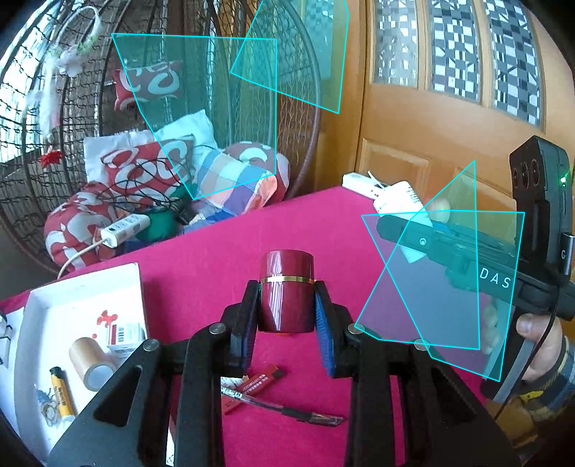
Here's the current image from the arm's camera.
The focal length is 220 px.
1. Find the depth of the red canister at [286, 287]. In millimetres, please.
100 mm.
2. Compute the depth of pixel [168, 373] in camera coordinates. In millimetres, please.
62 mm.
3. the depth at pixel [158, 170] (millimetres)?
679 mm.
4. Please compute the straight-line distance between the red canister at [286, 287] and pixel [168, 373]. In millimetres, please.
64 mm.
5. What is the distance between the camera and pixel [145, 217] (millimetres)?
449 mm.
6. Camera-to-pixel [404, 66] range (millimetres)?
432 mm.
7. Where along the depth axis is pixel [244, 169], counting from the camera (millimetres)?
551 mm.
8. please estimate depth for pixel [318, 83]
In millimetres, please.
543 mm.
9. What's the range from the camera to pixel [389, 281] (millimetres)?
337 mm.
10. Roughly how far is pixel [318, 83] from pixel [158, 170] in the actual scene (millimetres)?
614 mm.
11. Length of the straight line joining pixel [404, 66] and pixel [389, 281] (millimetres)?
609 mm.
